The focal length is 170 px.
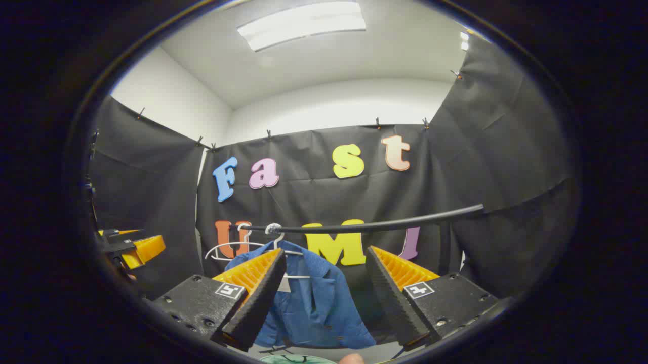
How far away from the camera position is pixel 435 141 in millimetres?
971

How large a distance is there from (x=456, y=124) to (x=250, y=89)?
2.700m

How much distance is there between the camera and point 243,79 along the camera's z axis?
1.671m

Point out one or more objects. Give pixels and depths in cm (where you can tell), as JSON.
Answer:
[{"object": "hamper", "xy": [293, 354]}, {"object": "rail", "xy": [379, 225], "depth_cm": 24.4}]

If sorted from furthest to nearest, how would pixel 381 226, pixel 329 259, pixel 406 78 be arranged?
pixel 406 78 > pixel 329 259 > pixel 381 226

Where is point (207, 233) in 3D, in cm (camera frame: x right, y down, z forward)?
(-73.6, 33.8, 77.4)

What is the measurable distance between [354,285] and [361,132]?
1161 mm

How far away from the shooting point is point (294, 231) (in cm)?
38.5

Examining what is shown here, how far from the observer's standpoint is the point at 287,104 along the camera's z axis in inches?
79.69

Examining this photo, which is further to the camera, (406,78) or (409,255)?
(406,78)

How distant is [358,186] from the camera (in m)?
0.946

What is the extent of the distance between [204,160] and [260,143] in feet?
1.631

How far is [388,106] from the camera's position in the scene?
184.8 cm

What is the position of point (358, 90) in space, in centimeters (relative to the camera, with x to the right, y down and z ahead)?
(50.0, -166.1, 203.7)

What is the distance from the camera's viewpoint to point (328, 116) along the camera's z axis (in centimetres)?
187.5

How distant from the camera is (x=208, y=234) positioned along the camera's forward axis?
774 millimetres

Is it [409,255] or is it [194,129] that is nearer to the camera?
[409,255]

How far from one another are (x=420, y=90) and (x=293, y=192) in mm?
2852
